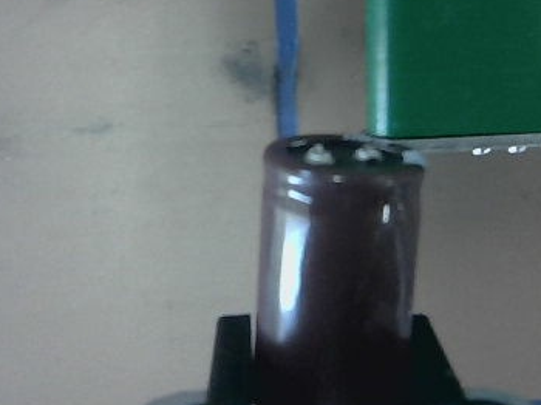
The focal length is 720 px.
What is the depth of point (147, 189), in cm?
34.2
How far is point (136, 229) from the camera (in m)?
0.346
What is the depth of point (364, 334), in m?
0.128
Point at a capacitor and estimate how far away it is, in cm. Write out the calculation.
Location: (342, 193)
Endpoints: (258, 287), (411, 294)
Size in pixels = sqrt((411 - 258)^2 + (294 - 287)^2) = 153 px
True size: about 2.9 cm
Depth = focal length * true size / size in pixels = 720 * 2.9 / 153 = 13.6 cm
